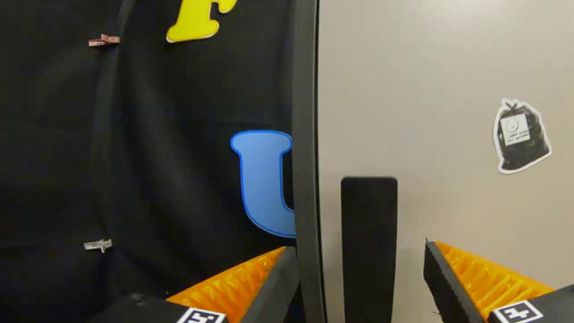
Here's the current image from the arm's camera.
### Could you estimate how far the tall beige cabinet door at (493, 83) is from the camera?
Approximately 134 mm.

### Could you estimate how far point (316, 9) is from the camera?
Approximately 167 mm.

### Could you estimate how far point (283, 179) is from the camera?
Approximately 674 mm.

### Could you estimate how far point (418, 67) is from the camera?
Approximately 150 mm.

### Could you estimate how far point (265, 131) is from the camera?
Approximately 668 mm.

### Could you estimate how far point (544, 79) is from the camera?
Approximately 119 mm.

